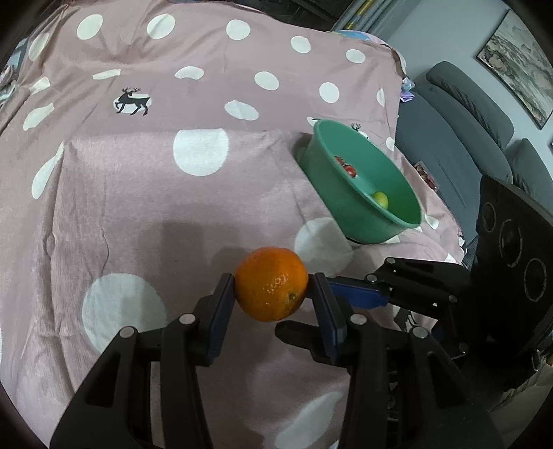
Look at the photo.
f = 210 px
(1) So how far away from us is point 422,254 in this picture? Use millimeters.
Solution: It's 355 mm away.
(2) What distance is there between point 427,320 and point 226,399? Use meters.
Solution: I'd say 0.299 m.
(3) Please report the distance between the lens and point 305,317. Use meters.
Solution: That's 0.180 m.
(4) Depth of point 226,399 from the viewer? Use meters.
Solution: Its depth is about 0.111 m.
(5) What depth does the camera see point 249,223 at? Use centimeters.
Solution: Somewhere near 21.6 cm.
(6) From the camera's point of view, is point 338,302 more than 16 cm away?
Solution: no
